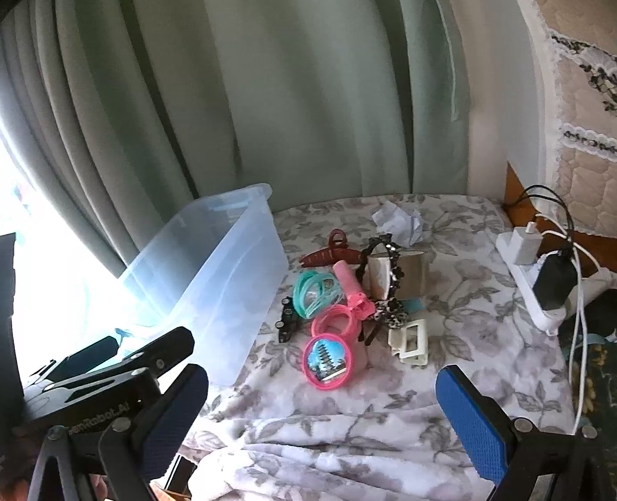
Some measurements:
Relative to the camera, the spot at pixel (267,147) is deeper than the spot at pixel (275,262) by 10.5 centimetres.
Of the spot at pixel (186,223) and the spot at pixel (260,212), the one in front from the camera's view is the spot at pixel (260,212).
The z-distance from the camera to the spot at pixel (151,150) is 48.2 centimetres.
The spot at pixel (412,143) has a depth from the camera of 50.1 centimetres.
